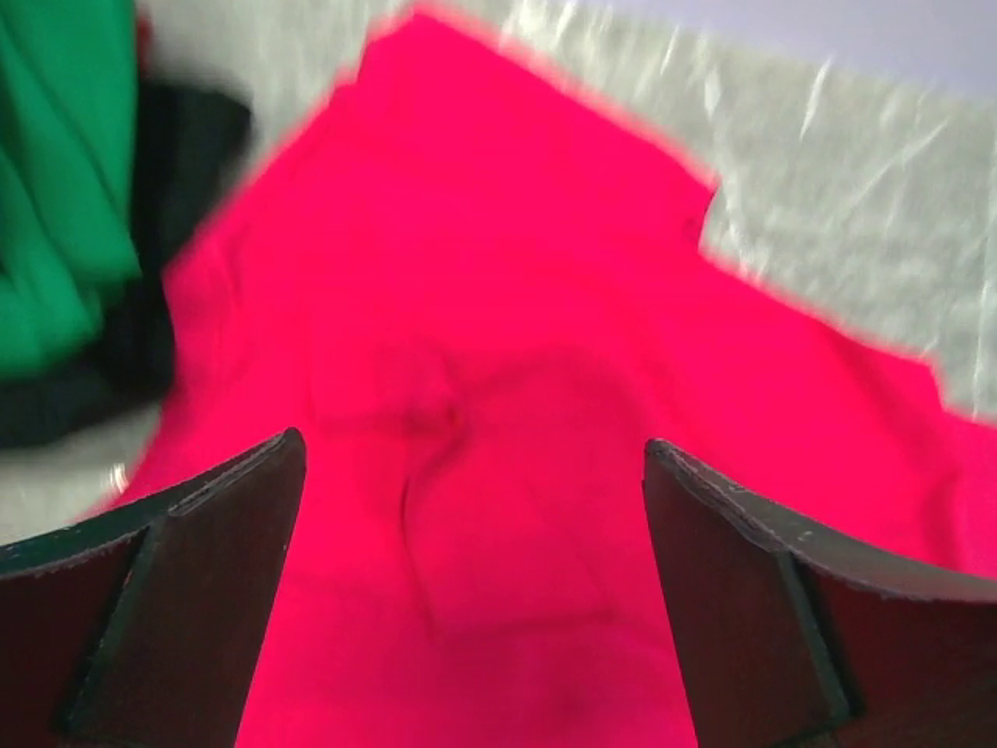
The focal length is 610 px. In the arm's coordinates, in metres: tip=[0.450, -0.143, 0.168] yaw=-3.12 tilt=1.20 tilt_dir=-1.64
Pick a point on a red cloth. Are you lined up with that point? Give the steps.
Red cloth: pixel (461, 287)
Where the gripper would land if lowered straight down: (414, 506)
Error right in the image: about 0.017 m
Error up in the image: about 0.108 m
Image right, in the arm's axes = (cos(yaw), sin(yaw)) = (cos(-3.12), sin(-3.12)) = (-1.000, -0.022)
Image up, in the arm's axes = (-sin(yaw), cos(yaw)) = (0.022, -1.000)
Move = error right * image right + error up * image up = 0.017 * (-1.000, -0.022) + 0.108 * (0.022, -1.000) = (-0.015, -0.108) m
New position = tip + move = (0.450, -0.143) + (-0.015, -0.108) = (0.435, -0.251) m
Distance to move = sqrt((-0.015)^2 + (-0.108)^2) = 0.109 m
Lined up (within 0.02 m)? 0.109 >= 0.02, so no
